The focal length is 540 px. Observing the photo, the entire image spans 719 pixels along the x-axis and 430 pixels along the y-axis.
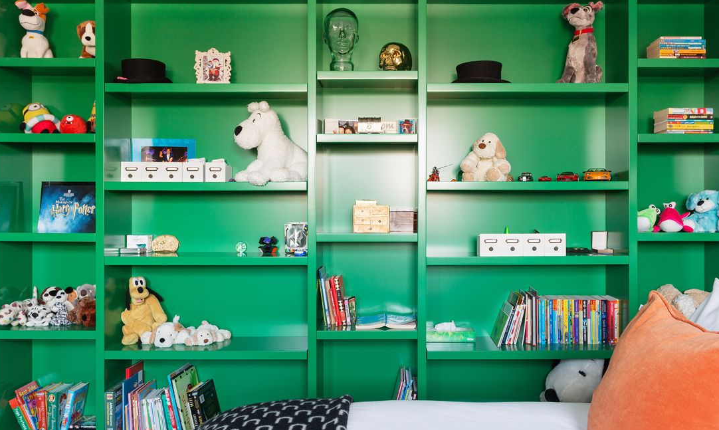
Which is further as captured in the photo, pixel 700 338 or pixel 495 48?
pixel 495 48

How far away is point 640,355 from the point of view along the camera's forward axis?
3.83ft

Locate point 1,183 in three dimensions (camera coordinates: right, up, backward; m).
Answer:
(-1.61, 0.14, -2.50)

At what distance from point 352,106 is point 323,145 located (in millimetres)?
248

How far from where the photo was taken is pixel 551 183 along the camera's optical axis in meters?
2.33

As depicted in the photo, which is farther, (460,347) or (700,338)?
(460,347)

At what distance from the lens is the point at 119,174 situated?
2543 millimetres

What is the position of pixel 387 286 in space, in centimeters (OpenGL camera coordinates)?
(14, -36, -269)

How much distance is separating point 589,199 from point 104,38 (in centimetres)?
237

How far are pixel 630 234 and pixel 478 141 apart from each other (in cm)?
79

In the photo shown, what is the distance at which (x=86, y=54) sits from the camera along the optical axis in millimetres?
2594

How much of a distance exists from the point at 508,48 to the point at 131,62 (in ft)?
5.79

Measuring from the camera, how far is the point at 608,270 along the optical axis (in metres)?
2.59

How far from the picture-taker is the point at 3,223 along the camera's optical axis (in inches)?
99.0

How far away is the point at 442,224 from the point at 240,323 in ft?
3.70

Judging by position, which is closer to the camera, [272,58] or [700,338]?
[700,338]

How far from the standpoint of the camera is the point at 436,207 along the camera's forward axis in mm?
2672

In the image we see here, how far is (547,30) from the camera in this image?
2.62 m

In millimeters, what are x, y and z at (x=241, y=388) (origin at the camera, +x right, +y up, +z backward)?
(-592, -874, -2754)

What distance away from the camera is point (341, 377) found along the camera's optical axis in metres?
2.72

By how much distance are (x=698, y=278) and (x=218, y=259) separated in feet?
7.58
